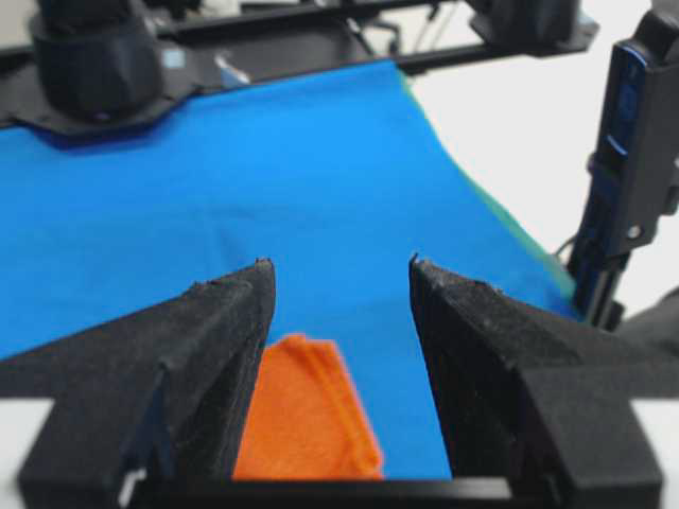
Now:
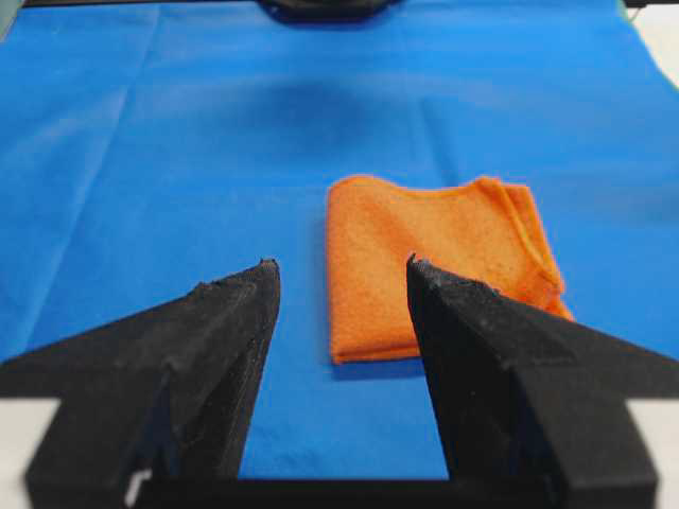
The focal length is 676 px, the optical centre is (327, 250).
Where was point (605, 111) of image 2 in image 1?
[398, 211]
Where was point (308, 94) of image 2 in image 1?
[95, 240]
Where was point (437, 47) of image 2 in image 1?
[227, 155]
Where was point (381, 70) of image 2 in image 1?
[171, 195]
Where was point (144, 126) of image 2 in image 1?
out of view
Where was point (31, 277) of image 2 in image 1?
out of view
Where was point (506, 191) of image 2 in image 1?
[309, 346]
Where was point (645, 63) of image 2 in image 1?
[430, 144]
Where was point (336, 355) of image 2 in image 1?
out of view
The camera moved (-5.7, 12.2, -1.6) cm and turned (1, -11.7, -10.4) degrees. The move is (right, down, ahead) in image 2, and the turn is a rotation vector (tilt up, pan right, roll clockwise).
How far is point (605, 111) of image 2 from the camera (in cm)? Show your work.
Match in image 1: (398, 211)
Lens distortion: small
With the camera's turn undone = (398, 211) rotated by (-1, 11.7, 10.4) degrees = (547, 248)
Parallax in y = 248 - 111 = 137 px
Pixels from centre = 248 - 250 = -2 px
Depth = (focal length * move down - pixels from centre * move ahead) / parallax = (676 * 12.2 - (-2) * (-1.6)) / 137 = (8247.2 - 3.2) / 137 = 8244 / 137 = 60.2 cm
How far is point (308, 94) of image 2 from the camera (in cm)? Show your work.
Match in image 1: (95, 240)
Lens distortion: small
With the camera's turn undone = (95, 240) rotated by (-1, 11.7, 10.4) degrees = (245, 224)
Parallax in y = 224 - 94 = 130 px
Pixels from centre = 224 - 250 = -26 px
Depth = (focal length * move down - pixels from centre * move ahead) / parallax = (676 * 12.2 - (-26) * (-1.6)) / 130 = (8247.2 - 41.6) / 130 = 8205.6 / 130 = 63.1 cm
